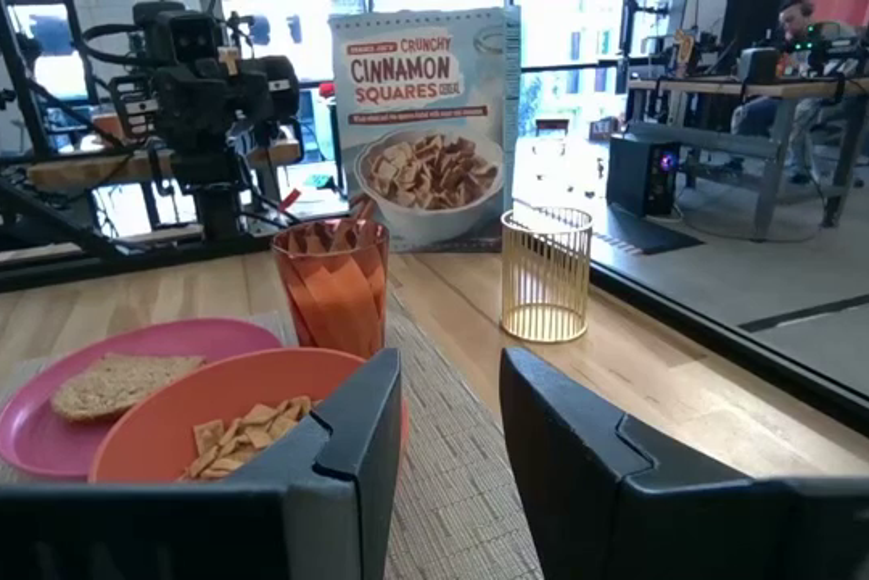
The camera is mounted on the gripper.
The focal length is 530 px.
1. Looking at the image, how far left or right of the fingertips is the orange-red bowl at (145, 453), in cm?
15.3 to the left
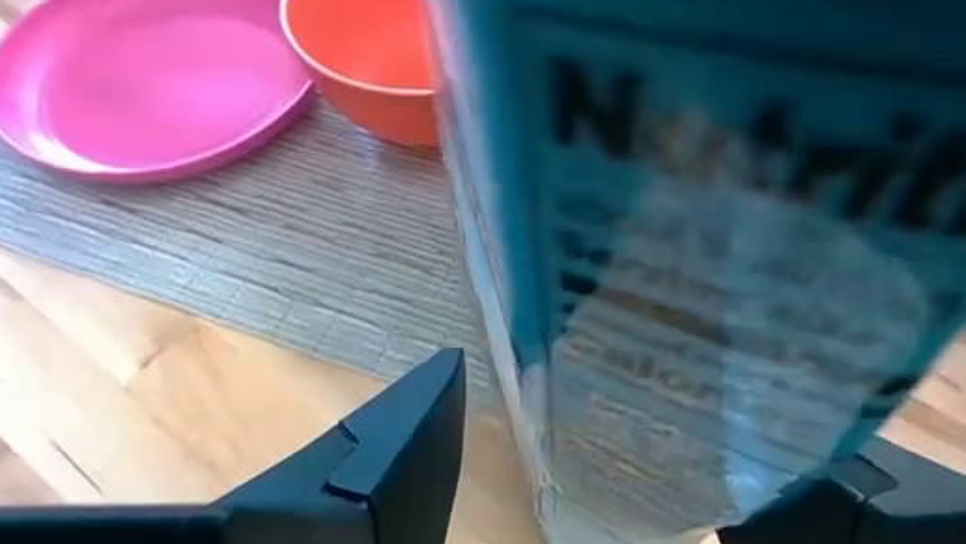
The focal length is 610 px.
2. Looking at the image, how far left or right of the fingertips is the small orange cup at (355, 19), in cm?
11.7 to the left
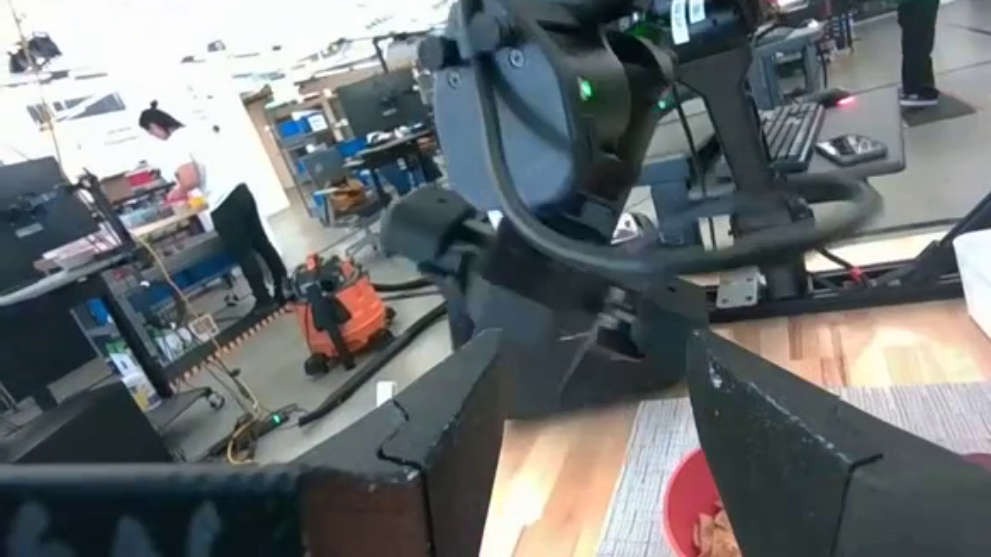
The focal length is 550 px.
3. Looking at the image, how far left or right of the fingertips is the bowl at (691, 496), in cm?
9.3 to the right
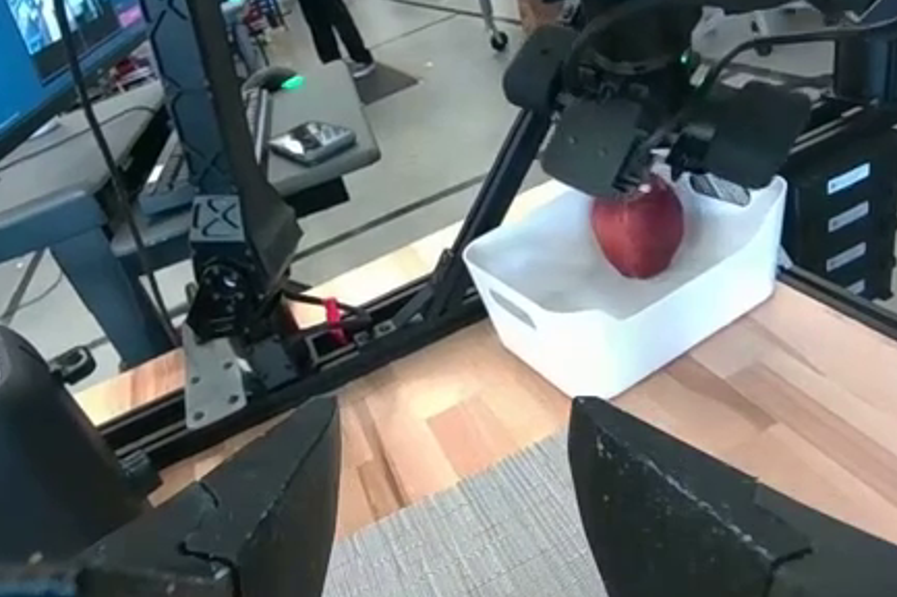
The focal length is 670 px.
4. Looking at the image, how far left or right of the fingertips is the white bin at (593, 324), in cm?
10.9 to the right
